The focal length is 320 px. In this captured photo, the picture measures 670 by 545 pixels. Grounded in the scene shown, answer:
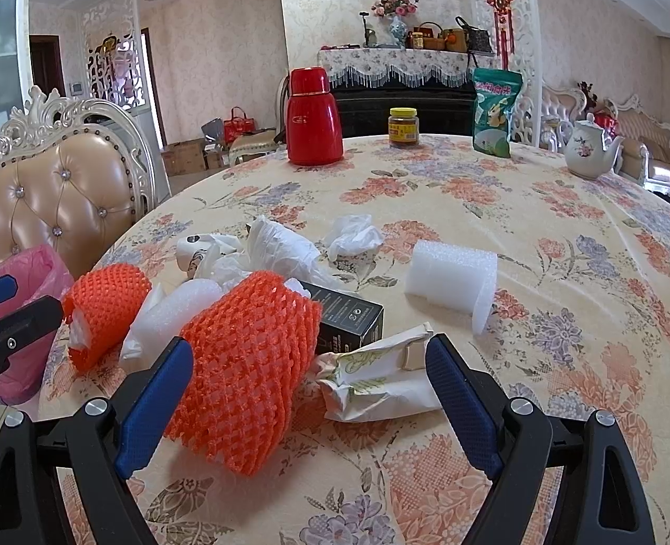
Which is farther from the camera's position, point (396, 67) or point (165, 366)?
point (396, 67)

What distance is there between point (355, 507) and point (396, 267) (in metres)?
0.26

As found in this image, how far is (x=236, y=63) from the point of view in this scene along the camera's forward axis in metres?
3.28

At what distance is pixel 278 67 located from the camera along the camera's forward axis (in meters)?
3.35

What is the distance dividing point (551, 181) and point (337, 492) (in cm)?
75.4

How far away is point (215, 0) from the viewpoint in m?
2.75

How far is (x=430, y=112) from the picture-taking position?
2213mm

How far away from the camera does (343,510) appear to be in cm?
15.3

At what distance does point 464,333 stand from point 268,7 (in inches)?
168.57

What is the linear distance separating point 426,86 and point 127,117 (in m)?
2.36

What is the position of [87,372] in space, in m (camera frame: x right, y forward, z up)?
(-0.233, 0.232, -0.101)

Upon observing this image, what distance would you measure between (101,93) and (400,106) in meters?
3.07

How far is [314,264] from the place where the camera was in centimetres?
31.2

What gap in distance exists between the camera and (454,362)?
0.326ft

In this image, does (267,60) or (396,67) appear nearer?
(396,67)

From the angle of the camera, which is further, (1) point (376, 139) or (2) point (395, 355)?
(1) point (376, 139)

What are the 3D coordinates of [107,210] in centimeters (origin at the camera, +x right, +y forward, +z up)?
(-50.8, 58.8, 13.4)

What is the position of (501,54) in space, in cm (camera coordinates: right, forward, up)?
(145.3, 200.2, 178.4)

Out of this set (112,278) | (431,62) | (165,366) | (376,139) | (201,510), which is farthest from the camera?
(431,62)

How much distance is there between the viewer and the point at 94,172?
0.55 metres

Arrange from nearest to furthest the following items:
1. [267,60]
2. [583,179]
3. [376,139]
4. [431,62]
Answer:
[583,179] < [376,139] < [431,62] < [267,60]

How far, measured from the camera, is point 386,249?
1.307 ft

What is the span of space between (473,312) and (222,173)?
689mm
